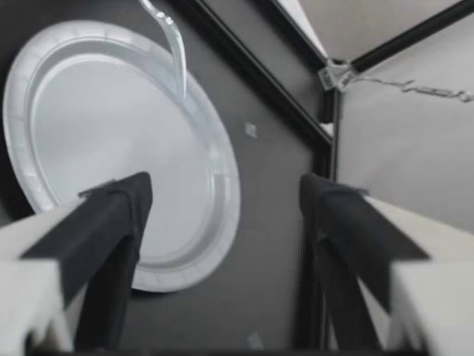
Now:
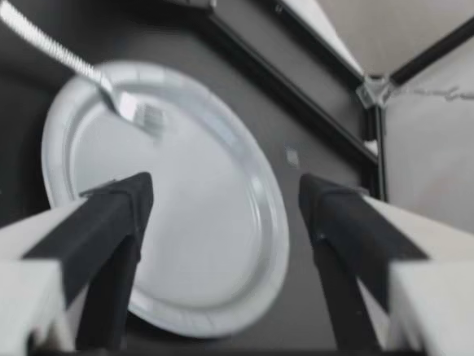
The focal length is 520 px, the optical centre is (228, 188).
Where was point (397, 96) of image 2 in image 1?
[356, 82]
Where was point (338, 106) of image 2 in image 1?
[299, 86]
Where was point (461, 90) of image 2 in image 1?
[415, 84]
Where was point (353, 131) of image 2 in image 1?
[311, 112]
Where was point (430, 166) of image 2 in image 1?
[379, 152]
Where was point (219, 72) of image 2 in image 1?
[186, 40]
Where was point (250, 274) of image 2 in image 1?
[199, 239]
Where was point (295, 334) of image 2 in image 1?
[236, 298]
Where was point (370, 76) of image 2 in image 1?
[333, 60]
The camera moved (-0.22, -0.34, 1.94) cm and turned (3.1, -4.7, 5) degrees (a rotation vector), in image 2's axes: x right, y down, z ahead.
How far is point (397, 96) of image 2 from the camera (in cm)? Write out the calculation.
Same point in image 1: (356, 82)
Lens distortion: small
Without the rotation = (356, 82) rotated by (-3.1, 4.7, -5) degrees = (392, 96)
Shift in x = 392 - 397 = -5 px, too small to triangulate
Depth ~ 82.6 cm
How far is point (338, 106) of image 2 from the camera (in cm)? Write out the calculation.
Same point in image 1: (299, 86)
Lens distortion: small
Without the rotation = (299, 86) rotated by (-3.1, 4.7, -5) degrees = (334, 106)
Shift in x = 334 - 338 = -4 px, too small to triangulate
Depth ~ 77.7 cm
